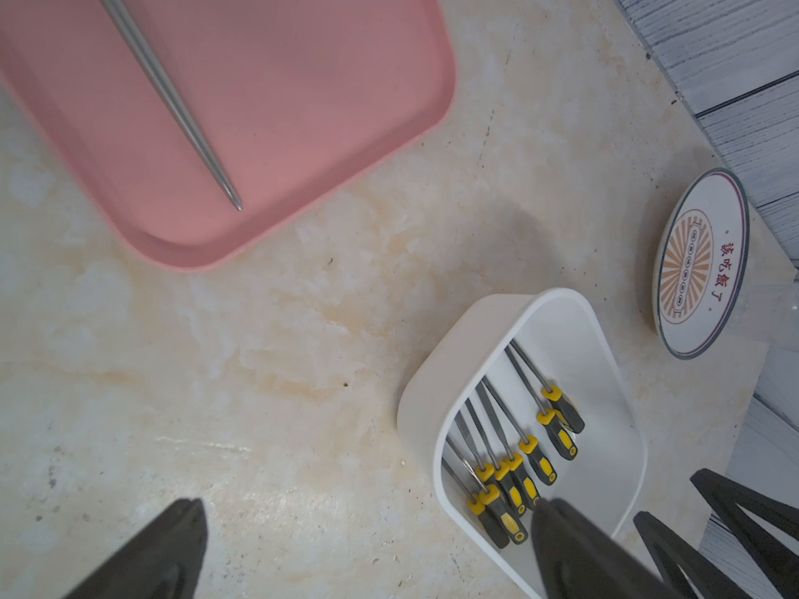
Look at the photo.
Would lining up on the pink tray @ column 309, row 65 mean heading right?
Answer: nope
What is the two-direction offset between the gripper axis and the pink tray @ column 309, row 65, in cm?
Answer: Move the gripper 2.5cm left and 11.0cm up.
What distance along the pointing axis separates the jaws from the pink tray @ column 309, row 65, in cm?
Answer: Close to 17.0cm.
